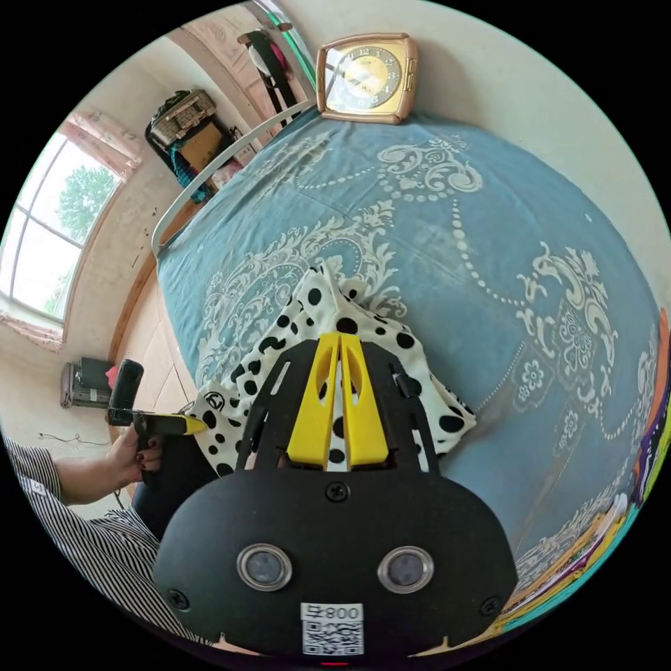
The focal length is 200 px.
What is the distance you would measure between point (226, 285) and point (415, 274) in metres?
0.386

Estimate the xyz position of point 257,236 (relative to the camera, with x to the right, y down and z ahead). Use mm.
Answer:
(-191, -245, 398)

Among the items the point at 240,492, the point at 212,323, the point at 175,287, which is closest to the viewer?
the point at 240,492

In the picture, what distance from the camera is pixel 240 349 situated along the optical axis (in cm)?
33.7

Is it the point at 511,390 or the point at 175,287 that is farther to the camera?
the point at 175,287

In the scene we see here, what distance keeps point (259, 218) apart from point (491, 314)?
1.748 feet

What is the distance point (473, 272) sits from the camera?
0.250 metres

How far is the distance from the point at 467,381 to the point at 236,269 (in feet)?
1.598

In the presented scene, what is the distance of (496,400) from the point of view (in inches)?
8.15

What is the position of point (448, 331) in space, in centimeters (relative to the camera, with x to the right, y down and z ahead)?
(15.1, -1.4, 24.8)

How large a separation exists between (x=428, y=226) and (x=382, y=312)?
180 mm

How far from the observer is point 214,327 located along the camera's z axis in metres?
0.370

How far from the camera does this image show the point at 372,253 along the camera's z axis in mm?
305

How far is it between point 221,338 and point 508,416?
1.665 feet

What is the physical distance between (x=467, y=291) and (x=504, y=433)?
21.1 cm

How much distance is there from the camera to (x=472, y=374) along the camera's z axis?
226mm

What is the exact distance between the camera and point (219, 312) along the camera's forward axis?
1.232 feet

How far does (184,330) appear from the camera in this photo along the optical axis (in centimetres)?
40.5

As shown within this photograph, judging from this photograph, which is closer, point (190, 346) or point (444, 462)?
point (444, 462)

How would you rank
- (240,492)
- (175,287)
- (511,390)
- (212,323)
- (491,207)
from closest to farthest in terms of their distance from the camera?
(240,492) → (511,390) → (491,207) → (212,323) → (175,287)

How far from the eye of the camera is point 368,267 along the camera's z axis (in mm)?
302

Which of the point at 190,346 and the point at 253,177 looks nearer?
the point at 190,346

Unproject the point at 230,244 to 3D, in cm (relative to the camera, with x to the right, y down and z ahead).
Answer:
(-28.0, -24.9, 42.4)
